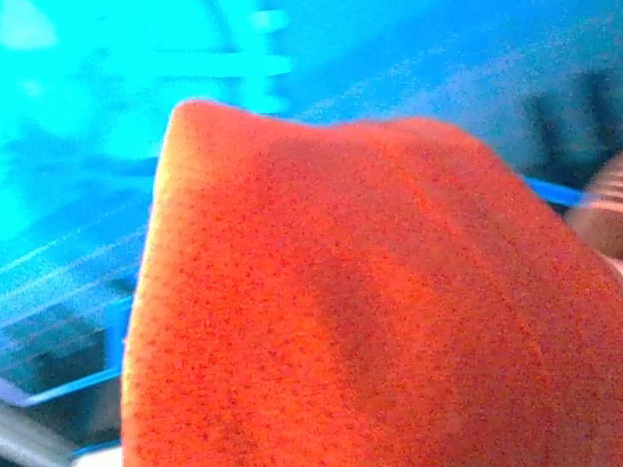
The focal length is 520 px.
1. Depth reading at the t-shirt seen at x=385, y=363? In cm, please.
approx. 7.0 cm
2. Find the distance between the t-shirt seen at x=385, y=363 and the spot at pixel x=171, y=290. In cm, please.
approx. 3.1 cm
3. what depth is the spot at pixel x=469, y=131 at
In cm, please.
approx. 46.0 cm
